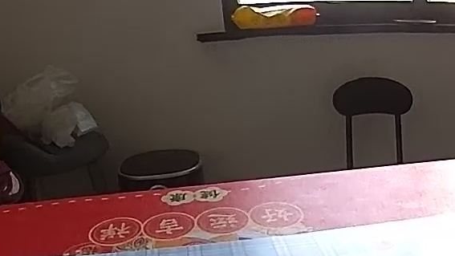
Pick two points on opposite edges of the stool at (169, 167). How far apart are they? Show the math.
Actual size ~ 22.8 cm
Opposite edges: (118, 173), (201, 165)
Apparent size = sqrt((201 - 118)**2 + (173 - 165)**2) = 83 px
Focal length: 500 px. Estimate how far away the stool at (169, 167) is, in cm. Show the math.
Distance = focal length * actual size / apparent size = 500 * 22.8 / 83 = 137.3 cm
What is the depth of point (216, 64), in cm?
141.5
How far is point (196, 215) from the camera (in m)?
0.689
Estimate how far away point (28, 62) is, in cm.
138.8
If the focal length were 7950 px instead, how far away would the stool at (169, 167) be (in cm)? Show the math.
Distance = focal length * actual size / apparent size = 7950 * 22.8 / 83 = 2183.9 cm
